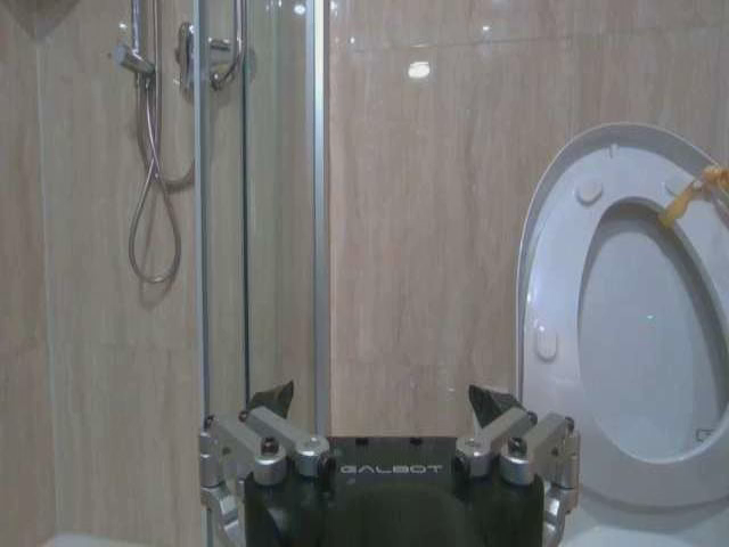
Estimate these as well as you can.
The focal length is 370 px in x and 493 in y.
1. Answer this for the image: the surface at (72, 272) closer to the camera than the surface at (606, 427)?
No.
2. Answer this for the image: the surface at (244, 248) closer to the camera than the surface at (344, 299)?
Yes.
3. Answer this for the image: the surface at (509, 105) closer to the camera than the surface at (30, 365)?
Yes.
4. What's the camera depth reading for the surface at (142, 231) in centimetres?
Around 103.1 cm.
